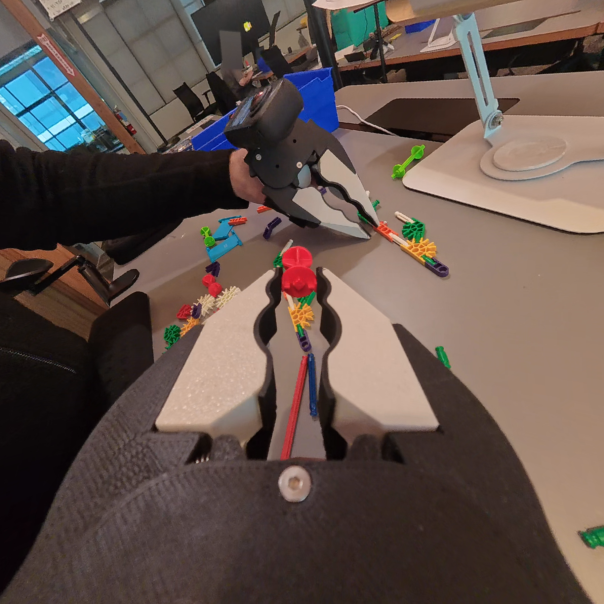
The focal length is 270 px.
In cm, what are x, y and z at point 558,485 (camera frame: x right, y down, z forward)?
(13.6, 9.7, 14.8)

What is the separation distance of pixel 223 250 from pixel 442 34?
7.146 feet

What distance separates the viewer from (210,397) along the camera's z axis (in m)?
0.069

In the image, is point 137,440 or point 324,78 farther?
point 324,78

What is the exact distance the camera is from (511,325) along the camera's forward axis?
205 mm

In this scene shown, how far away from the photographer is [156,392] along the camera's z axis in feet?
0.230

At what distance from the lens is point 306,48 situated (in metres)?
3.607

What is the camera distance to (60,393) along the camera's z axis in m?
0.276

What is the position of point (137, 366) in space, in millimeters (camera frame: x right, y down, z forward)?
(-199, 77, 327)

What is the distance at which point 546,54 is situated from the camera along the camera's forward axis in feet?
4.152

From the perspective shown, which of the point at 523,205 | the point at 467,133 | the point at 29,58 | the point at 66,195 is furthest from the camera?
the point at 29,58

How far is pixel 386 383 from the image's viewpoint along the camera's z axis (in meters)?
0.074

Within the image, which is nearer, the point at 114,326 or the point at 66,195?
the point at 66,195

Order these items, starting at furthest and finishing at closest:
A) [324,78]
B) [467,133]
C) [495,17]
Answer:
[495,17], [324,78], [467,133]

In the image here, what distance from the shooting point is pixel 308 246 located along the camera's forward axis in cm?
36.5

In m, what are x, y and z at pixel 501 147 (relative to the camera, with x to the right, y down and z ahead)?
(0.229, -0.178, 0.311)

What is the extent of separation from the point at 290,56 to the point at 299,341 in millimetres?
4694

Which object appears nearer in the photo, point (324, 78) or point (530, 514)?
point (530, 514)

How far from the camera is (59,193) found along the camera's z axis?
31.1 cm

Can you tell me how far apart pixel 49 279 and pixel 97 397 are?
40.8 cm

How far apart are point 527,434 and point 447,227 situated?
0.202m

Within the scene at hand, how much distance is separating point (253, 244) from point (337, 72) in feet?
2.992

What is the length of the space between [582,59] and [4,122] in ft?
21.721
